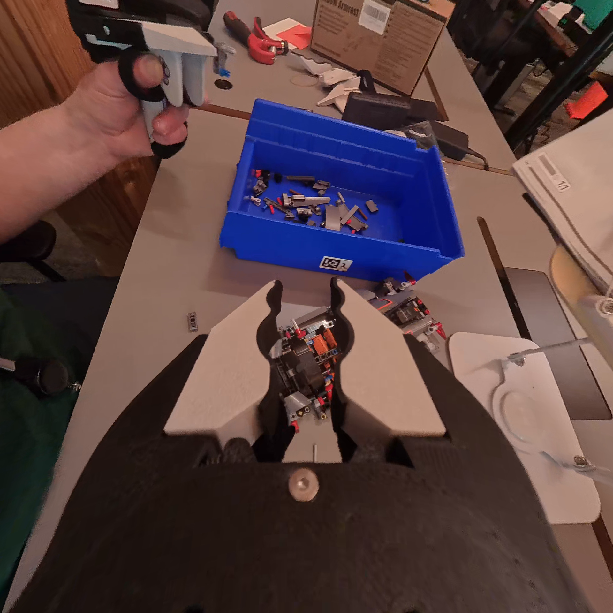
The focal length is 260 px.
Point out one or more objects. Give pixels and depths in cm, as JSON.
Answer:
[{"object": "grey table", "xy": [172, 232], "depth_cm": 35.8}, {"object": "blue bin", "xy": [331, 242], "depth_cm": 30.3}]

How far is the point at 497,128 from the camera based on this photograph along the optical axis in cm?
68.3

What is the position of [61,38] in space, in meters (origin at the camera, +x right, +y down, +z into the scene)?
(-0.338, -0.369, 0.354)

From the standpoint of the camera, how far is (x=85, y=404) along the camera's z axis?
10.09 inches

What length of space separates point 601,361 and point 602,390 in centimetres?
5.3

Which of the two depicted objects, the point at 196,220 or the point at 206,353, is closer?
the point at 206,353

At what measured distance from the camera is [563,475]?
12.66 inches

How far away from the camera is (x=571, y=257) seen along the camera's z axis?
23.9 centimetres

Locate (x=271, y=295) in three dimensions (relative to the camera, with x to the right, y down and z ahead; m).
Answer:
(-0.016, -0.005, 0.118)

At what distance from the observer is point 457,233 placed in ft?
1.068

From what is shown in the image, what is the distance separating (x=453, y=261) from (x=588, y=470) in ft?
1.029

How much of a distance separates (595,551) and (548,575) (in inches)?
17.90

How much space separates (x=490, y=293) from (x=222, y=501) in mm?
508

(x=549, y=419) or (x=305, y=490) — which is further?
(x=549, y=419)

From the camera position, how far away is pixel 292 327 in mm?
313

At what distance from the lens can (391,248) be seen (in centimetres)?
30.5

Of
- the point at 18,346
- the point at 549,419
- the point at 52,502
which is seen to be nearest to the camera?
the point at 52,502

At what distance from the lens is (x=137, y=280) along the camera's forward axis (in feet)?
1.048
